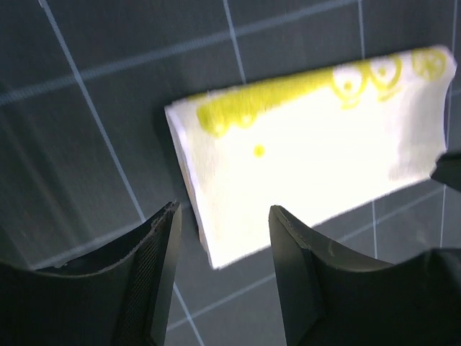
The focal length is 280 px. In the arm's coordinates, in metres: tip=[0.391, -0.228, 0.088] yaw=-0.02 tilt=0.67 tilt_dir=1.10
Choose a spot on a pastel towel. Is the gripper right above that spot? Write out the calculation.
Pastel towel: pixel (318, 143)
Spot straight below the gripper: (202, 182)
Offset right in the picture: about 0.096 m
Offset up in the picture: about 0.020 m
Picture right, in the arm's axes = (cos(yaw), sin(yaw)) = (cos(-0.02), sin(-0.02)) = (1.000, -0.020)
Picture up, in the arm's axes = (-sin(yaw), cos(yaw)) = (0.020, 1.000)
Move = offset right * picture right + offset up * picture up = 0.096 * (1.000, -0.020) + 0.020 * (0.020, 1.000) = (0.096, 0.018) m
New position = tip + move = (0.391, -0.228) + (0.096, 0.018) = (0.487, -0.210) m
Length of the move = sqrt(0.096^2 + 0.018^2) = 0.098 m
Lined up (within 0.02 m)? 0.098 >= 0.02, so no
